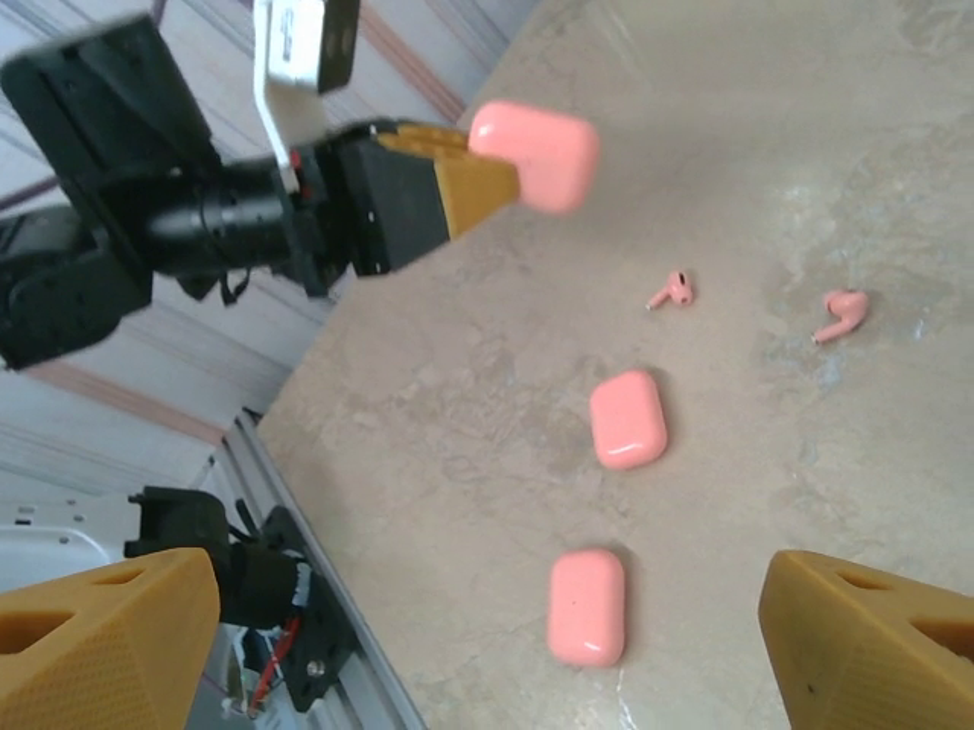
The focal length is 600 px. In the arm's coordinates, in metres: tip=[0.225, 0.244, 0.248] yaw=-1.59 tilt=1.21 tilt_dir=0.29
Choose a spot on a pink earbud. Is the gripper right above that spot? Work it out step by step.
Pink earbud: at (849, 304)
Going straight down, the gripper lands at: (857, 714)
Gap right in the image ≈ 0.059 m
Gap up in the image ≈ 0.176 m
Image right, in the arm's axes = (cos(yaw), sin(yaw)) = (cos(-1.59), sin(-1.59)) = (-0.019, -1.000)
Image up, in the arm's axes = (-sin(yaw), cos(yaw)) = (1.000, -0.019)
Move = gap right * image right + gap up * image up = 0.059 * (-0.019, -1.000) + 0.176 * (1.000, -0.019) = (0.175, -0.062) m
New position = tip + move = (0.225, 0.244) + (0.175, -0.062) = (0.400, 0.182) m
Length of the move = sqrt(0.175^2 + (-0.062)^2) = 0.186 m
Lined up (within 0.02 m)? 0.186 >= 0.02, so no
